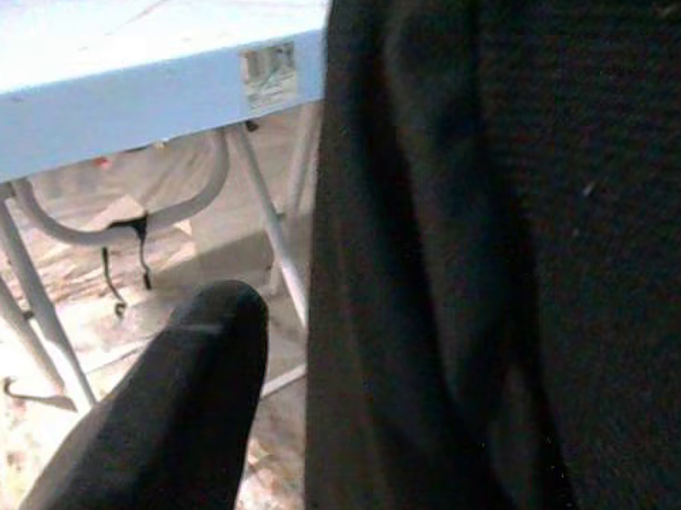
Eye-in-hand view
Prompt: What is the depth value of the spot at [151, 349]?
1. 7.6 cm
2. 12.8 cm
3. 21.6 cm
4. 4.5 cm
Response: 1.

Prompt: Work out how far the spot at [495, 165] is from the camera's viewpoint.
1. 6.7 cm
2. 10.3 cm
Response: 1.

Prompt: Which one is closer to the lens, the spot at [23, 393] or the spot at [155, 437], in this image?
1. the spot at [155, 437]
2. the spot at [23, 393]
Response: 1.

Prompt: Checking: how far is the spot at [399, 359] from my camera right now?
1. 6.0 cm
2. 8.7 cm
Response: 2.

Prompt: Guess how far the spot at [535, 264] is from the lens.
1. 3.9 cm
2. 7.3 cm
Response: 2.

